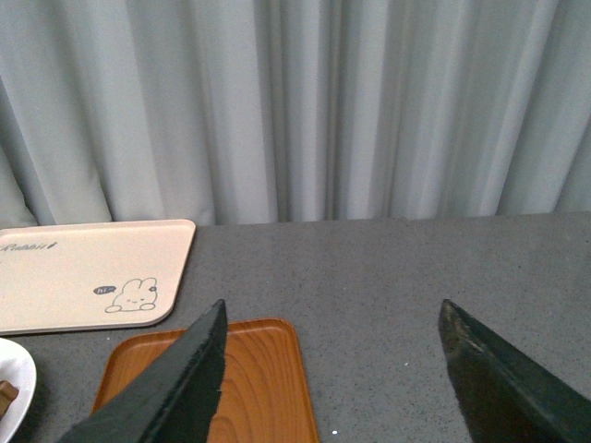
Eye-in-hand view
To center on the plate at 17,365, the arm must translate left.
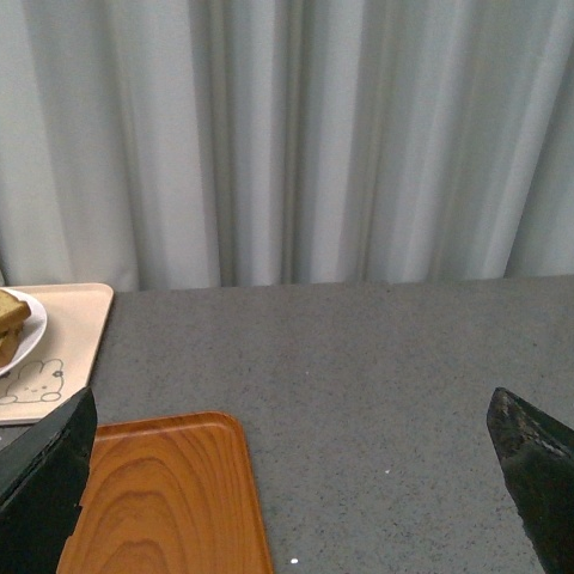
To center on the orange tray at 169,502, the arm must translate left.
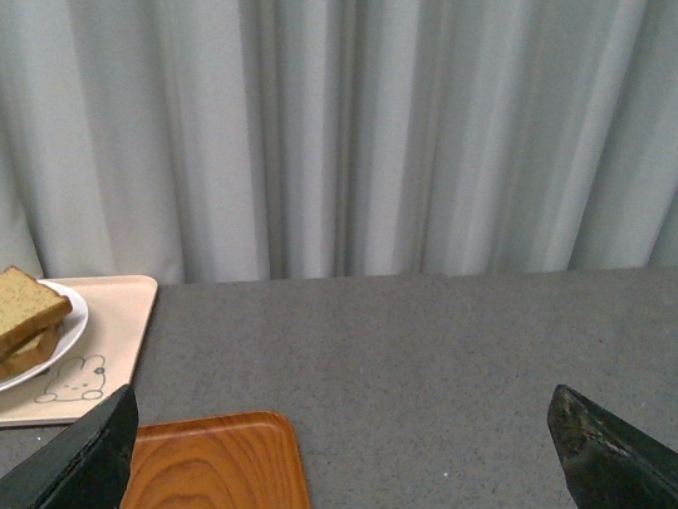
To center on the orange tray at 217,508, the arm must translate left.
